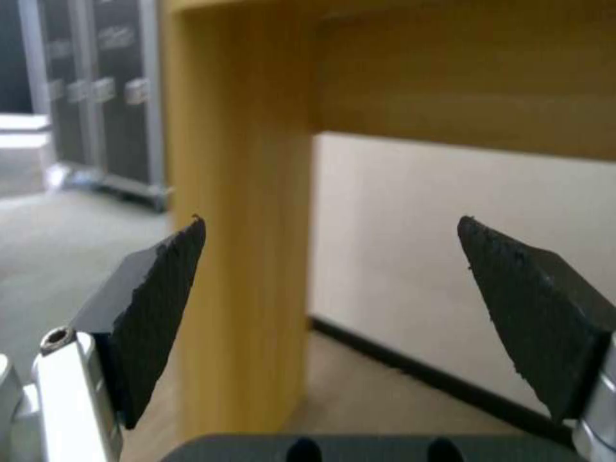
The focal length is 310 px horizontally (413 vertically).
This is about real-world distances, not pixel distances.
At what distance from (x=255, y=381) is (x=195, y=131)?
0.40m

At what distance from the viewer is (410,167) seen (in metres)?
0.86

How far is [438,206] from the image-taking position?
2.751ft

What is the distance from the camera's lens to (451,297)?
0.85 m

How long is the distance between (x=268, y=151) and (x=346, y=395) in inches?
22.33

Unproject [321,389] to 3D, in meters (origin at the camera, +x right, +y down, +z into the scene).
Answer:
(0.038, 0.335, 0.879)

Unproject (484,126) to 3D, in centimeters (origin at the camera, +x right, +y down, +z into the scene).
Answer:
(29.4, -13.3, 51.3)

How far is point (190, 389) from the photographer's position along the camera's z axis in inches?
19.30

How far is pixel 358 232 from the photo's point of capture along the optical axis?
0.97 metres

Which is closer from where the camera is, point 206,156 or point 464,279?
point 206,156

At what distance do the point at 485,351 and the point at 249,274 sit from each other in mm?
664

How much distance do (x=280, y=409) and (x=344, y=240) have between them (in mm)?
438

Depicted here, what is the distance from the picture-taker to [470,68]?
19.94 inches

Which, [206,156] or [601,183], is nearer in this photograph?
[206,156]

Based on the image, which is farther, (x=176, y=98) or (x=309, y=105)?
(x=309, y=105)

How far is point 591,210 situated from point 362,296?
58.8 centimetres

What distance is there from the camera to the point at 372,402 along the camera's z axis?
0.84m

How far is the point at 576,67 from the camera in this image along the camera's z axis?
43.7 centimetres

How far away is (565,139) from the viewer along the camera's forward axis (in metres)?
0.46

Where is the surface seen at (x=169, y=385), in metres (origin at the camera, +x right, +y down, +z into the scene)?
(-0.386, 0.320, 0.857)

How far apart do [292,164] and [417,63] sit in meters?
0.27

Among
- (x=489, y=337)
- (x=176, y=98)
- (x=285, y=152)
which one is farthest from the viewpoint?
(x=489, y=337)

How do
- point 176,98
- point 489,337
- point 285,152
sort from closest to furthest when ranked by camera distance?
point 176,98 → point 285,152 → point 489,337
